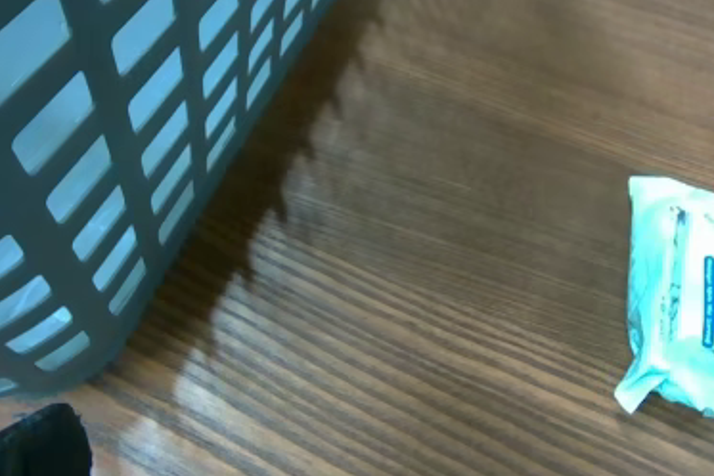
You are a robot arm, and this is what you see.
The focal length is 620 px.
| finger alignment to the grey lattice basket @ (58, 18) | 0.071 meters left, 0.053 meters up. |
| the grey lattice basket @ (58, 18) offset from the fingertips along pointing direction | 0.060 meters. |
